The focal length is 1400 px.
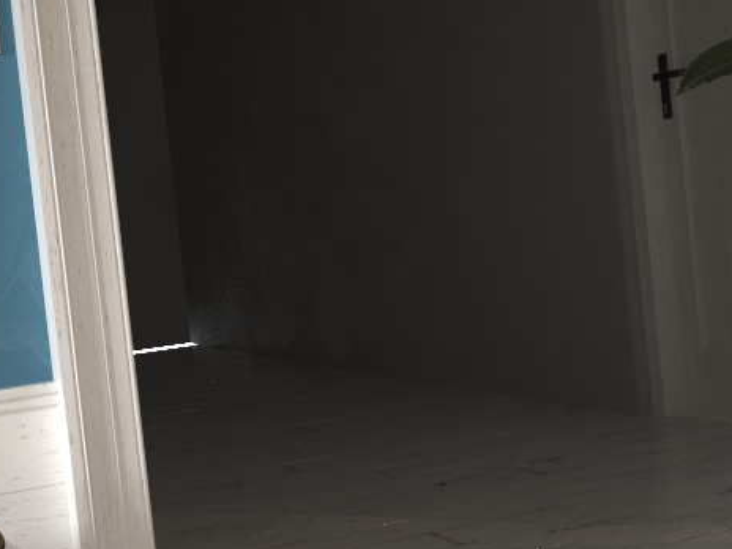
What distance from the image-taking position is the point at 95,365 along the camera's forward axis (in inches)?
87.6

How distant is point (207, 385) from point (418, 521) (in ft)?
10.3

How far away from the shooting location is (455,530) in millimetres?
3436

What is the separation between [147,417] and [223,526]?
2117 mm

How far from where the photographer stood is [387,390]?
5855mm

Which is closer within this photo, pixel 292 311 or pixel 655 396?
pixel 655 396

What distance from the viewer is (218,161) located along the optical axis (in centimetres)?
784

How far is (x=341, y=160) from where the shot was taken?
6.45m

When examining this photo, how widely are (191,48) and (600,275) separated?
3893mm

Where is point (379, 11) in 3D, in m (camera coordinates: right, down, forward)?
(0.05, -1.12, 5.96)

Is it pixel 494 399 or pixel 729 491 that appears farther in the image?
pixel 494 399

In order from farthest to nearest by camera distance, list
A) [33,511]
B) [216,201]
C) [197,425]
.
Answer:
1. [216,201]
2. [197,425]
3. [33,511]

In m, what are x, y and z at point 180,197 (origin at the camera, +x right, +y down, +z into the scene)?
(-1.14, -0.47, 8.49)

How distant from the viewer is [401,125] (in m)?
5.91

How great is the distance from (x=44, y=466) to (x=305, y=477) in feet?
6.75

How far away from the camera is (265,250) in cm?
739

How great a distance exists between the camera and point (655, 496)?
3612mm

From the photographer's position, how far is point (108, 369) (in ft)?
7.33

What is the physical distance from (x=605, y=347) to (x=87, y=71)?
297 centimetres

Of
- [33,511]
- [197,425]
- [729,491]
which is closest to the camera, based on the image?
[33,511]

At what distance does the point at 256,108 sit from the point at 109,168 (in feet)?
16.7

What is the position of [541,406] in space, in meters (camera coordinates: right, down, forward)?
(0.63, 0.47, 5.12)

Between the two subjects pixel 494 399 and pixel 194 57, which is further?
pixel 194 57
